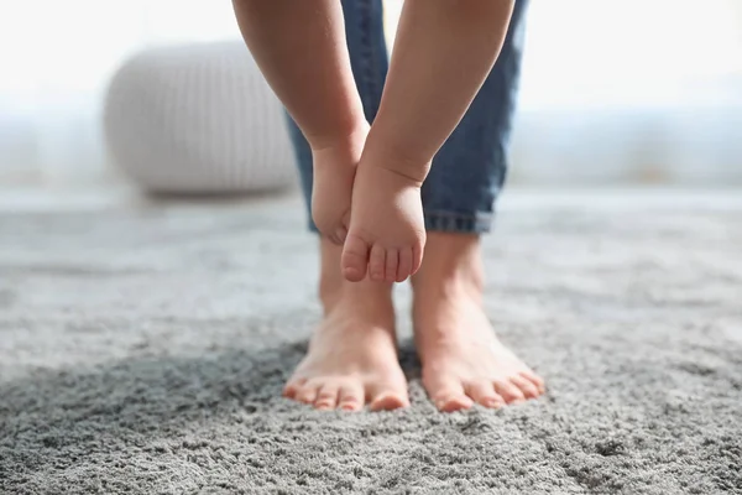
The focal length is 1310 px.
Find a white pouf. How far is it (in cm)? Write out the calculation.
Location: (198, 123)
Edge pixels: (106, 95), (292, 152)
Size in the image = sqrt((292 - 106)^2 + (152 - 95)^2) = 195 px
True size: about 46.0 cm
Distance from the camera = focal length * true size / size in the image = 1310 * 46.0 / 195 = 309.0 cm
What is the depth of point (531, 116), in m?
3.368
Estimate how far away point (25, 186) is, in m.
3.554
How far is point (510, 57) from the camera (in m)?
1.687
